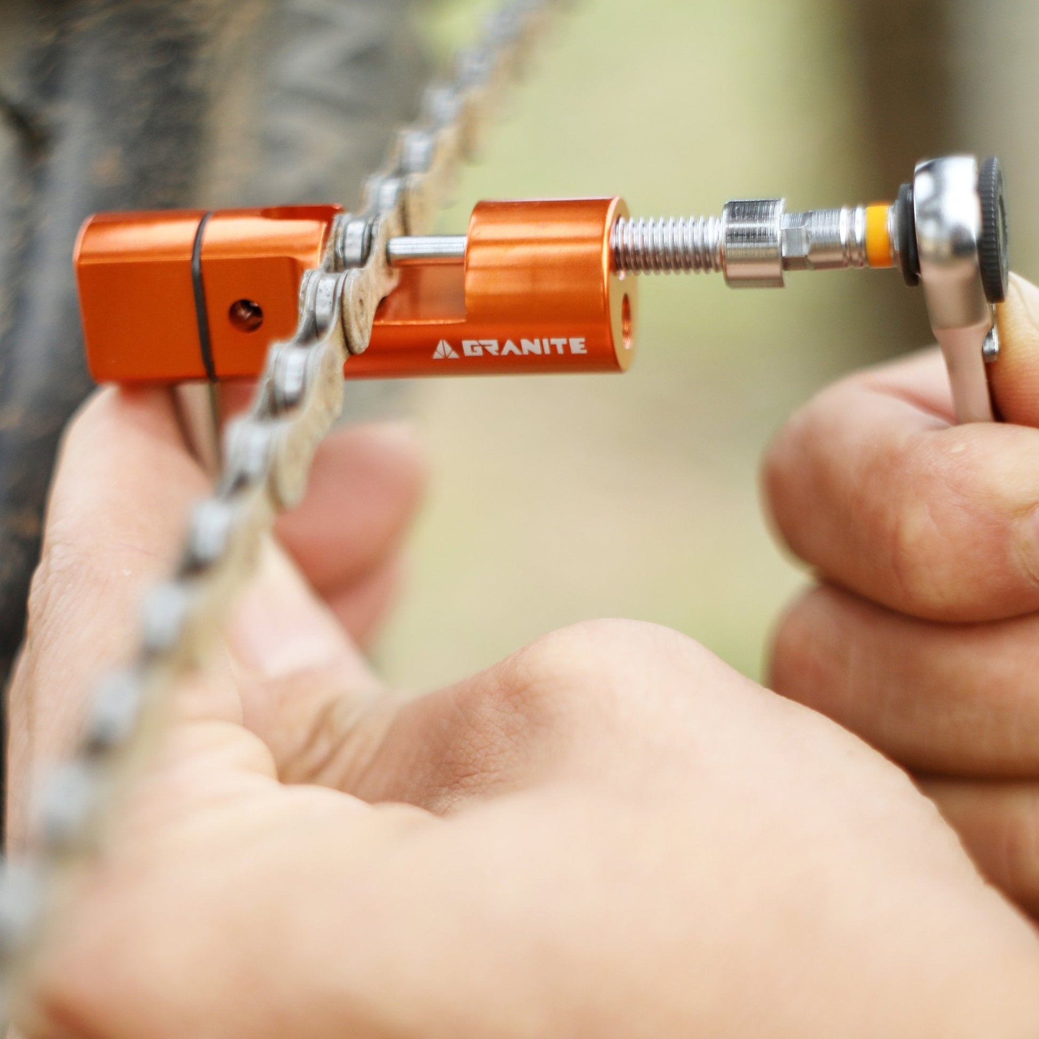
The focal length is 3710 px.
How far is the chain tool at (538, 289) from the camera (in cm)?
35.4
